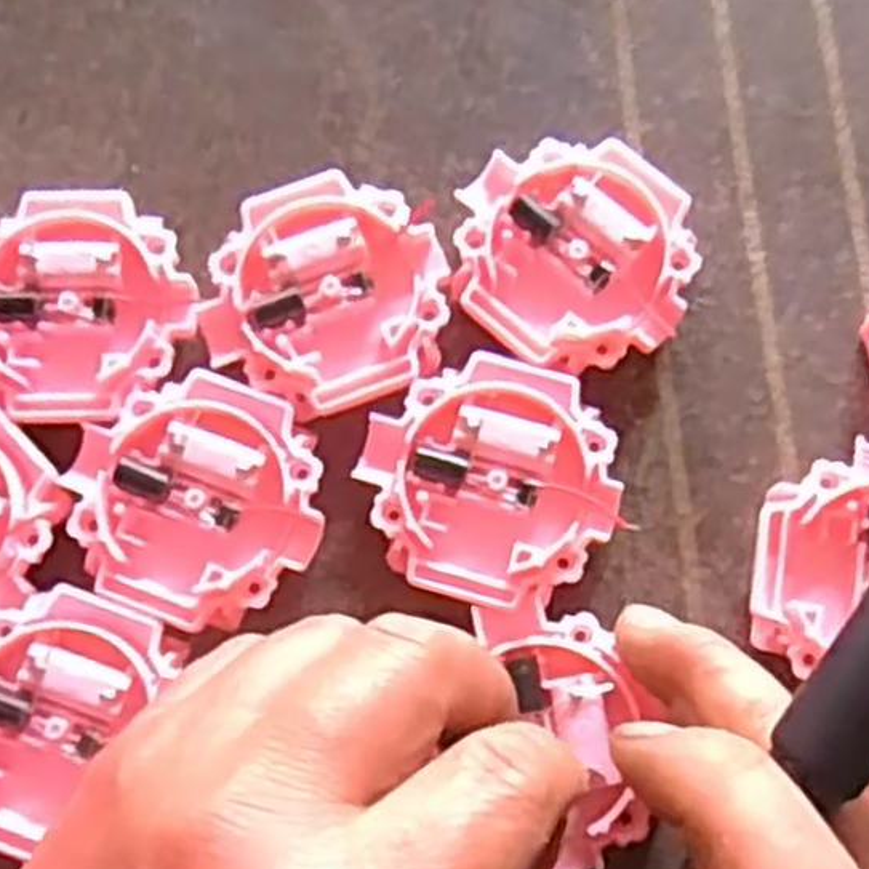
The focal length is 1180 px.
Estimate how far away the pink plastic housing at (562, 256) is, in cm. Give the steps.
Edge pixels: (458, 256), (700, 256)
Real span ≈ 5.5 cm
Span in pixels = 700 - 458 = 242 px
Distance from the camera = focal length · real span / span in pixels = 1180 · 5.5 / 242 = 26.8 cm
